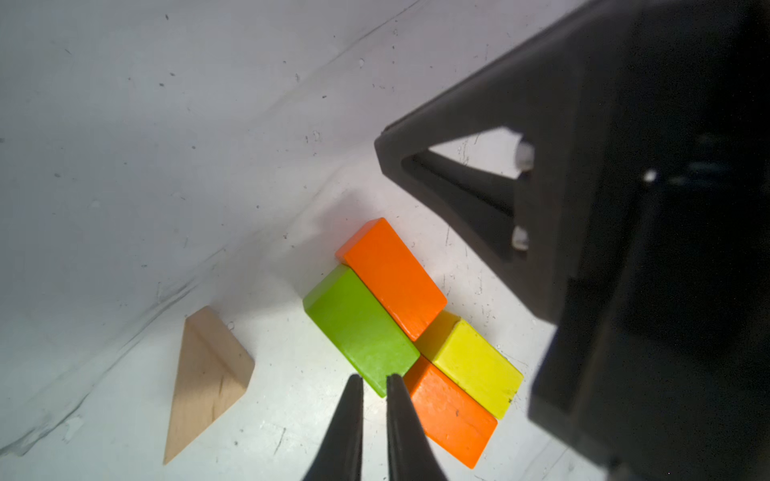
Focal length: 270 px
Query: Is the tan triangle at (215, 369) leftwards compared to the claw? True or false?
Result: True.
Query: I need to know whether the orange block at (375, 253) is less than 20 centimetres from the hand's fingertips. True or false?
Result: True.
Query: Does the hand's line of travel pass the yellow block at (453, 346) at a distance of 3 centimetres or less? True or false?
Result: False.
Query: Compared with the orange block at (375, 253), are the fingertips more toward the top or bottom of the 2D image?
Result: Bottom.
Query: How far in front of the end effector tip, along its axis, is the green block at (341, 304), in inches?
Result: 1.7 inches.
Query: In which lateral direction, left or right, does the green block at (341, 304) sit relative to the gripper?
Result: Left.
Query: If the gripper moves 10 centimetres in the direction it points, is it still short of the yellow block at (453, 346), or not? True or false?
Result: False.
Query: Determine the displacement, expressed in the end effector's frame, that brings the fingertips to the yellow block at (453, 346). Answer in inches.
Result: 1.7 inches right; 1.3 inches down; 1.9 inches forward.
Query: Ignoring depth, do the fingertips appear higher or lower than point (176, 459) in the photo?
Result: Higher.
